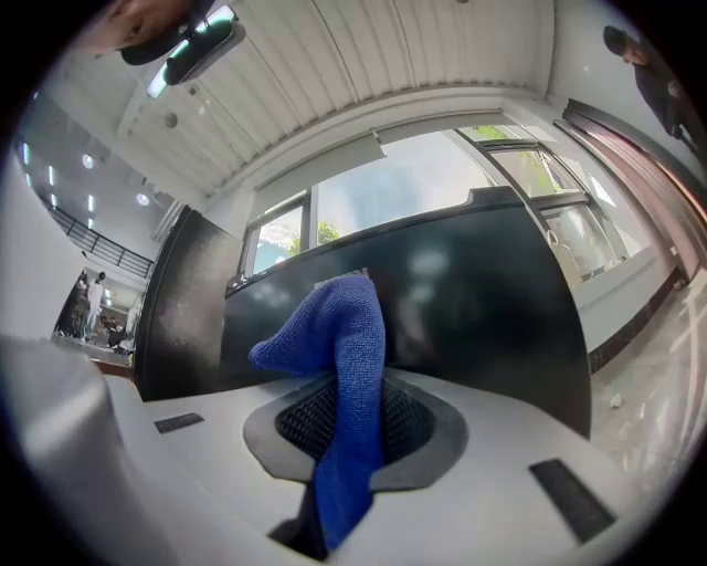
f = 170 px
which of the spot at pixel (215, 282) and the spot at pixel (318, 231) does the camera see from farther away The spot at pixel (318, 231)
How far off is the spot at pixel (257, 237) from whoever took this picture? 1768 mm
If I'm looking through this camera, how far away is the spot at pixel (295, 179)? 1696 mm
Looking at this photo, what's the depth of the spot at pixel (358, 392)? 79 mm
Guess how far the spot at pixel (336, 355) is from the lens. 87 mm
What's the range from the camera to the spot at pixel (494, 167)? 971 mm
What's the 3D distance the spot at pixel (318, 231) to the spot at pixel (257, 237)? 954 mm
